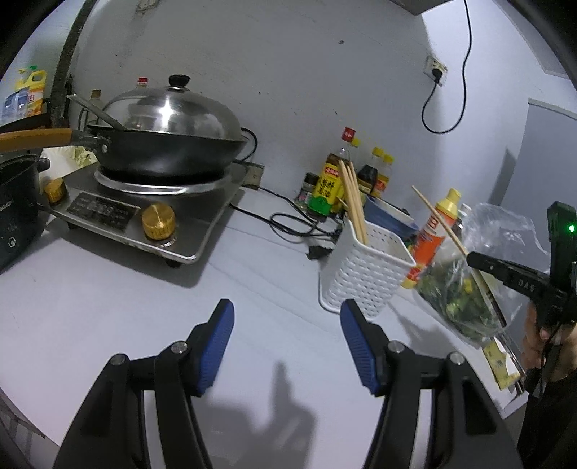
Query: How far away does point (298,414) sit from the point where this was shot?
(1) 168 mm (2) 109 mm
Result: 1
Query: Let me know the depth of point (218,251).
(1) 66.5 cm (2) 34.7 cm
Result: 2
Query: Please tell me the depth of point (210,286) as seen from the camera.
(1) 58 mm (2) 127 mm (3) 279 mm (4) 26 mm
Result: 3
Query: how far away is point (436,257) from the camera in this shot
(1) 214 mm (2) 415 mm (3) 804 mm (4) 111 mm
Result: 2
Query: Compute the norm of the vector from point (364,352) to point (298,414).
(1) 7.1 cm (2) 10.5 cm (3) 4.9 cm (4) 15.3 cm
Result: 4
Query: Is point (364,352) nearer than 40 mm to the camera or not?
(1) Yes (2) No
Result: 2
